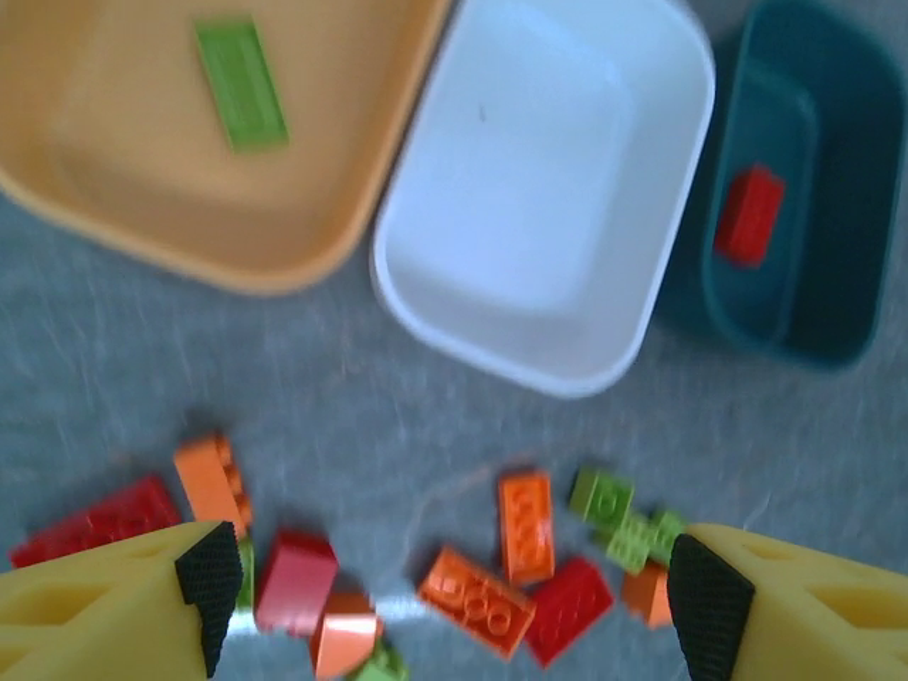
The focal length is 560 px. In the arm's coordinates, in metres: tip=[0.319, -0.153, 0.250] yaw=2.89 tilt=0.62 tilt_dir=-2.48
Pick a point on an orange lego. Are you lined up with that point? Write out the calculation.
Orange lego: pixel (484, 606)
Spot straight below the gripper: (288, 417)
Error right in the picture ≈ 0.106 m
Error up in the picture ≈ -0.113 m
Picture right, in the arm's axes = (cos(yaw), sin(yaw)) = (cos(2.89), sin(2.89)) = (-0.969, 0.249)
Picture up, in the arm's axes = (-sin(yaw), cos(yaw)) = (-0.249, -0.969)
Move = error right × picture right + error up × picture up = 0.106 × (-0.969, 0.249) + (-0.113) × (-0.249, -0.969) = (-0.075, 0.136) m
New position = tip + move = (0.319, -0.153) + (-0.075, 0.136) = (0.244, -0.017) m
Distance to move = √((-0.075)² + 0.136²) = 0.155 m
Lined up (within 0.02 m)? 0.155 ≥ 0.02, so no
